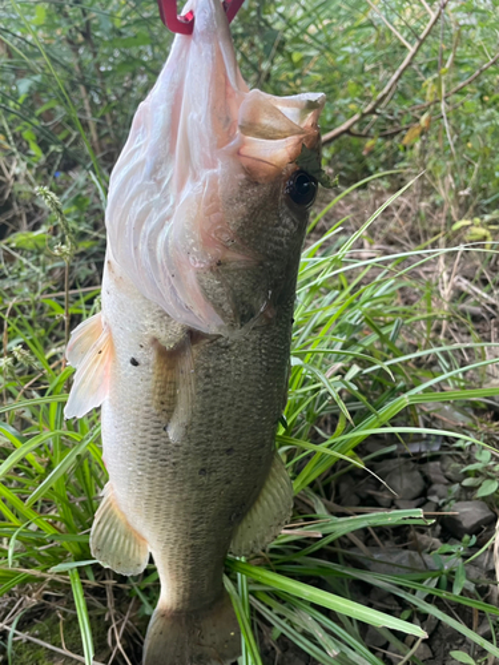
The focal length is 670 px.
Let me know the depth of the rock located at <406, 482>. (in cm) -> 71.3
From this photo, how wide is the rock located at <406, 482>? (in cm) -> 4.0
